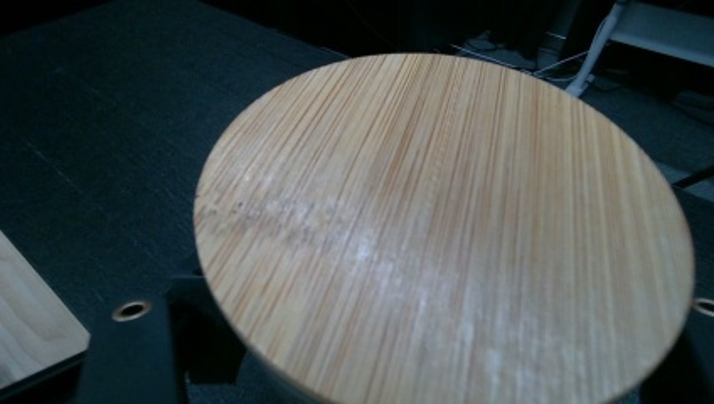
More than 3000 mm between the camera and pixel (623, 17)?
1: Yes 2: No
2
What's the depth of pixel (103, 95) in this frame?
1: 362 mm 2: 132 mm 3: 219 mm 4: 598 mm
4
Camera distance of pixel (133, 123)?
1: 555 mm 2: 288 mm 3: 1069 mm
1
